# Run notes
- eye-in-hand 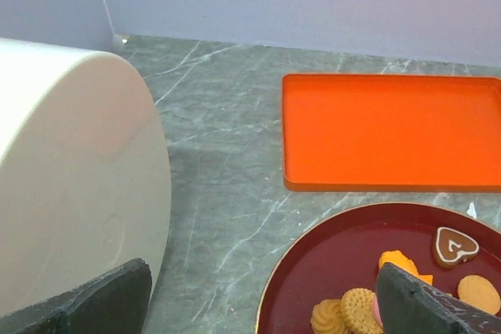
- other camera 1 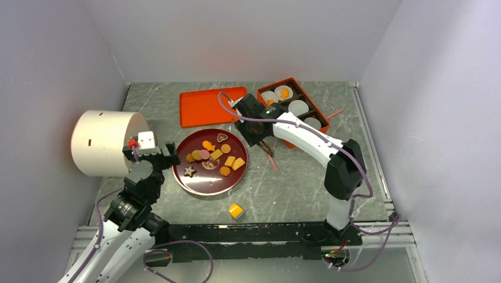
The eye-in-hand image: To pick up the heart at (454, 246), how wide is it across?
Around 1.9 inches across.

